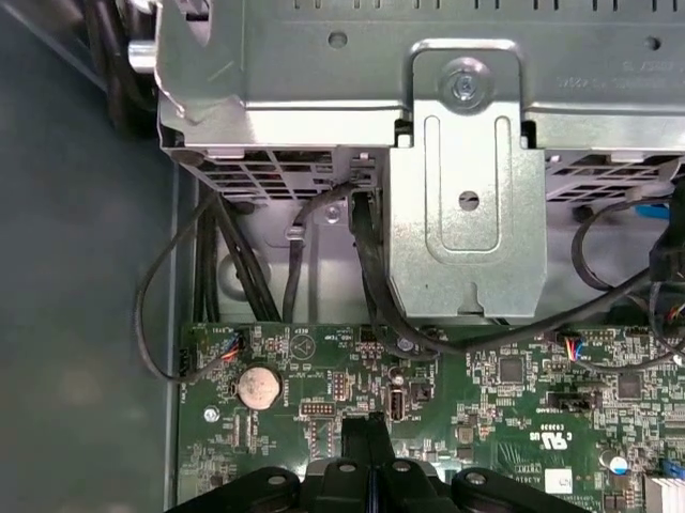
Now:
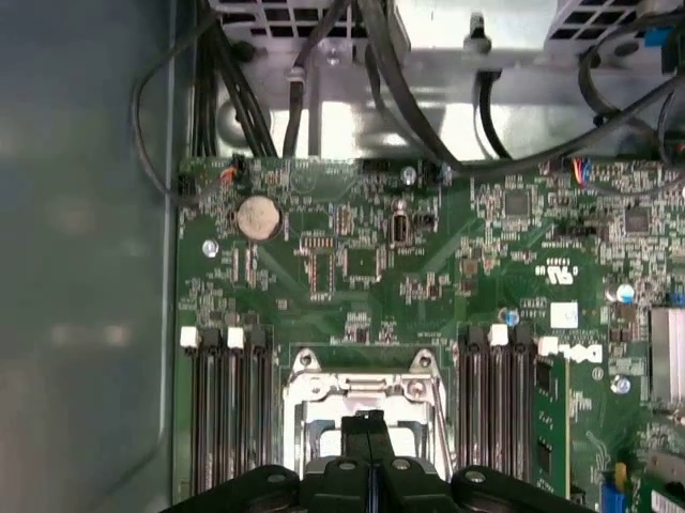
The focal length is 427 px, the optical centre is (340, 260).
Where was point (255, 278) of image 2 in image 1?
[255, 444]
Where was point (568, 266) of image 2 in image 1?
[562, 432]
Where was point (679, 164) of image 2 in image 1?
[669, 333]
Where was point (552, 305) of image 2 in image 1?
[547, 471]
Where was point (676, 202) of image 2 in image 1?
[668, 367]
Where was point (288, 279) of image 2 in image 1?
[288, 445]
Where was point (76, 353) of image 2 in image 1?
out of view
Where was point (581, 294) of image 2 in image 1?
[575, 459]
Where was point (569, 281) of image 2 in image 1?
[564, 446]
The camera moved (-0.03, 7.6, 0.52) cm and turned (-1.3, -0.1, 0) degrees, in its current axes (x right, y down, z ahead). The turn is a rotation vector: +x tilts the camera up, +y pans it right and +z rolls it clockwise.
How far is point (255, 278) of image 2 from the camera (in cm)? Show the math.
Same point in image 1: (255, 444)
Lens distortion: small
Without the rotation = (255, 444) rotated by (1.3, 0.1, 0) degrees = (257, 433)
Shift in y = 433 - 278 = 155 px
Pixels from centre = 433 - 260 = 173 px
Depth = (focal length * move down - pixels from centre * move ahead) / shift = (427 * 7.6 - 173 * 0.52) / 155 = (3245.2 - 89.96) / 155 = 3155.24 / 155 = 20.4 cm
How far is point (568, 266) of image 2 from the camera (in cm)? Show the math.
Same point in image 1: (562, 432)
Lens distortion: small
Without the rotation = (562, 432) rotated by (1.3, 0.1, 0) degrees = (561, 421)
Shift in y = 421 - 266 = 155 px
Pixels from centre = 421 - 260 = 161 px
Depth = (focal length * move down - pixels from centre * move ahead) / shift = (427 * 7.6 - 161 * 0.52) / 155 = (3245.2 - 83.72) / 155 = 3161.48 / 155 = 20.4 cm
